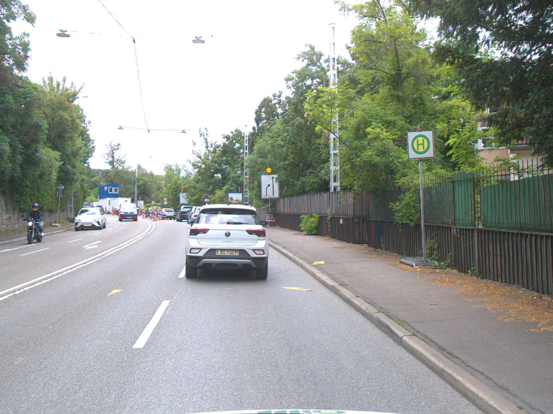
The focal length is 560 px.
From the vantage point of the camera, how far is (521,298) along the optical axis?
8.29 meters

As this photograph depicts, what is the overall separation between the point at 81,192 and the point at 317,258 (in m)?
47.3

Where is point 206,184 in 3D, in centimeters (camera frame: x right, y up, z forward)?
(-969, 294, 7745)

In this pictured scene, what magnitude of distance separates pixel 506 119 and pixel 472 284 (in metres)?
3.38

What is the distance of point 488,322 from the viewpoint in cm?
677

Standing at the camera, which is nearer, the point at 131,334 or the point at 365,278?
the point at 131,334

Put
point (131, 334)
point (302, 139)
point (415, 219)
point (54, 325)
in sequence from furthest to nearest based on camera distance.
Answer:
point (302, 139) > point (415, 219) > point (54, 325) > point (131, 334)

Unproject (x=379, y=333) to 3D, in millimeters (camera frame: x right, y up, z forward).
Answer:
(1302, -1523, 7054)

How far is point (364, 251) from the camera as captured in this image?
55.5 ft

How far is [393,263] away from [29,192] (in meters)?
26.1

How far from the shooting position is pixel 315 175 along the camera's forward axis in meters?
32.8

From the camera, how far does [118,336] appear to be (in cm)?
660

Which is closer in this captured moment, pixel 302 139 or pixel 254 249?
pixel 254 249

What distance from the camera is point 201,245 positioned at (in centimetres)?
1101

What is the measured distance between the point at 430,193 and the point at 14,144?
74.7 ft

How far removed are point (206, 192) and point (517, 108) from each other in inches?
2828

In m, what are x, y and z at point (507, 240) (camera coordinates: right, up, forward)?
(3.97, -0.55, 9.63)

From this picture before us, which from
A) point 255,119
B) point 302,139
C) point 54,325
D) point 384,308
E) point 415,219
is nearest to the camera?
point 54,325

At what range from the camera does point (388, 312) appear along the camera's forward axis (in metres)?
7.80

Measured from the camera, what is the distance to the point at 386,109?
1706 centimetres

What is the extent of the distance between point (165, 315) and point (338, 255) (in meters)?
9.02

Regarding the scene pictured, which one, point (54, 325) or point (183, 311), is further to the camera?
point (183, 311)

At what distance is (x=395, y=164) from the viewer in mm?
15390
